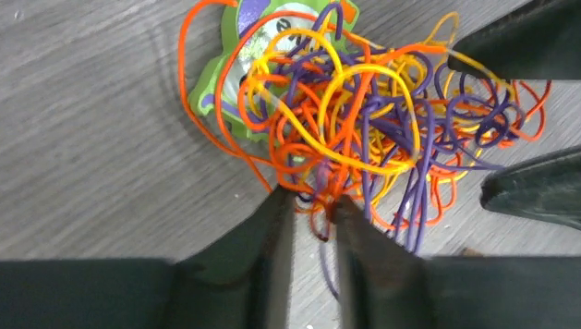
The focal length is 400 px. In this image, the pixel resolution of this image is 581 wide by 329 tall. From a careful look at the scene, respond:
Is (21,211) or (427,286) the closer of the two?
(427,286)

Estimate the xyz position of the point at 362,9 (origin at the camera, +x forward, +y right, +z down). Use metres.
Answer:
(0.183, 0.034, -0.073)

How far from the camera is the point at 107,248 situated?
15.1 cm

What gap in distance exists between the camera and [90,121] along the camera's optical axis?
0.467ft

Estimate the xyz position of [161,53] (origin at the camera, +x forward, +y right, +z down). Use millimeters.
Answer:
(148, -47, -41)

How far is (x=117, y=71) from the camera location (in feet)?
0.47

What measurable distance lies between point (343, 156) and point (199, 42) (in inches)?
2.94

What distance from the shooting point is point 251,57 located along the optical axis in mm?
144

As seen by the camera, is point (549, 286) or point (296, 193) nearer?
point (549, 286)

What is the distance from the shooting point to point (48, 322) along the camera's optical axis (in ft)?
0.11

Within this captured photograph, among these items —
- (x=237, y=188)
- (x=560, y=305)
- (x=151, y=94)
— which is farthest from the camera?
(x=237, y=188)

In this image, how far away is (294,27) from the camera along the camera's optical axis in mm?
150

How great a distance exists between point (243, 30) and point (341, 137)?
0.177 ft

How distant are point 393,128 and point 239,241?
6.4 centimetres

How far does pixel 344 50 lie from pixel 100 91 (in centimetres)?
9.3

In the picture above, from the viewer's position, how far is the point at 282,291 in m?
0.09

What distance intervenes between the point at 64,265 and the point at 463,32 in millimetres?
230

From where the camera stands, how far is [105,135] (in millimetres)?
145

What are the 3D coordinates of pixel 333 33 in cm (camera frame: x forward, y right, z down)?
(15.6, 1.7, -5.2)

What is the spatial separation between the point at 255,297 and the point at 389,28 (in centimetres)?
17.2

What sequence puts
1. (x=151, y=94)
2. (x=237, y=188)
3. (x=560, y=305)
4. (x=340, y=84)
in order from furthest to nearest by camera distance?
(x=237, y=188) > (x=151, y=94) > (x=340, y=84) > (x=560, y=305)

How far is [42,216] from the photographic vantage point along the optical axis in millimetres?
141

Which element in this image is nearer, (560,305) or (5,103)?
(560,305)
